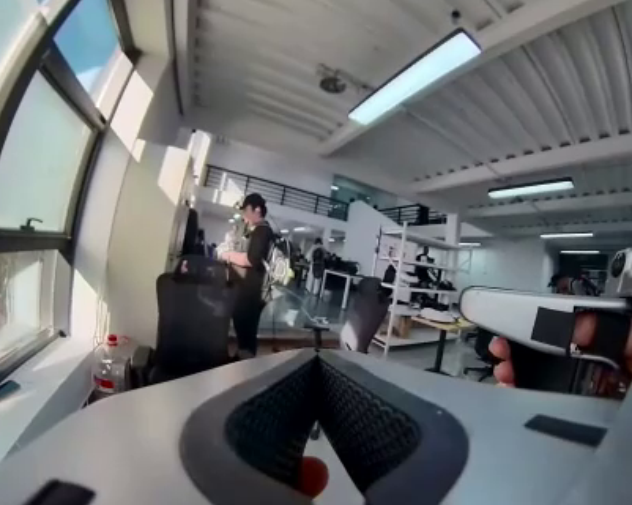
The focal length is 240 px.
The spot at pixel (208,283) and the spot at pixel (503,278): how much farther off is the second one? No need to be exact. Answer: Approximately 2.7m.
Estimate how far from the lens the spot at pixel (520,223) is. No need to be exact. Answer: Approximately 3.7m.
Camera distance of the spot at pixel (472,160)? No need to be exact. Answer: Approximately 2.7m.
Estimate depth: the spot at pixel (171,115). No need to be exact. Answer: Approximately 1.9m.
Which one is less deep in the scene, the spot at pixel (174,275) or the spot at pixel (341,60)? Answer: The spot at pixel (174,275).
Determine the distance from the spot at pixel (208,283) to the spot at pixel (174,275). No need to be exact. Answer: Approximately 0.2m.
